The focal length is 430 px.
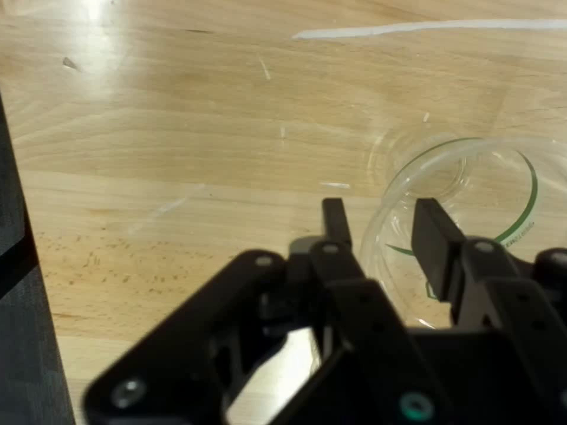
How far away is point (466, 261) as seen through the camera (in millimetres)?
119

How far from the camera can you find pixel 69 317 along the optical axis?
317mm

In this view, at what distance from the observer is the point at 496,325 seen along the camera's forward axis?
0.291ft

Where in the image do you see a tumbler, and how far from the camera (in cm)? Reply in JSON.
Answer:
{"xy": [527, 219], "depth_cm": 25.5}

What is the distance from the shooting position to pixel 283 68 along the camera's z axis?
0.758ft

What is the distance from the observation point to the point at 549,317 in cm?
8.8

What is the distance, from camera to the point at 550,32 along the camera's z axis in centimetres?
21.1

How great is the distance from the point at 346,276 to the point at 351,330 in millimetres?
26

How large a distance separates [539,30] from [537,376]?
0.20 metres

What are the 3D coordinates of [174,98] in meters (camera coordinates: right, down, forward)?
(-0.060, -0.063, 0.244)

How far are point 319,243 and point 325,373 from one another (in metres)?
0.05

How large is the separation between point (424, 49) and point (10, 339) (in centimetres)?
173.7

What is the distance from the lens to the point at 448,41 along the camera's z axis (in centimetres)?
21.7

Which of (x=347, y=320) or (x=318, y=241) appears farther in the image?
(x=318, y=241)

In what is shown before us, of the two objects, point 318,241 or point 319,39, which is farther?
point 319,39

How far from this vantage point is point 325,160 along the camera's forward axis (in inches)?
9.88

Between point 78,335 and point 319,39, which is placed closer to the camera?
point 319,39

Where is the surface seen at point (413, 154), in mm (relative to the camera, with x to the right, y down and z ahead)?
(75, -33, 245)
